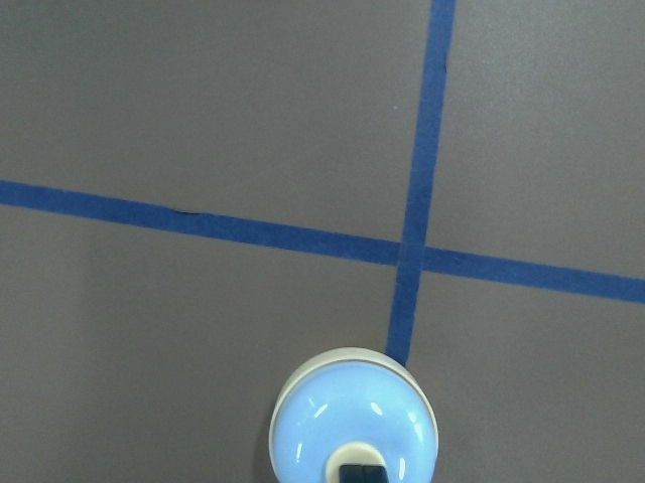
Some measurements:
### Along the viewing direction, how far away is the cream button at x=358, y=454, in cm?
15 cm

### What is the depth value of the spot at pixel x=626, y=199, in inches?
7 in

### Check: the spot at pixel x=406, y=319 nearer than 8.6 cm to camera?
no

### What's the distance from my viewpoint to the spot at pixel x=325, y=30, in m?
0.19 m

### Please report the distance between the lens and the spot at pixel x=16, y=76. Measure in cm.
19 cm

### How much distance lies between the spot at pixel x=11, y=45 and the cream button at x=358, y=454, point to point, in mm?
212 mm

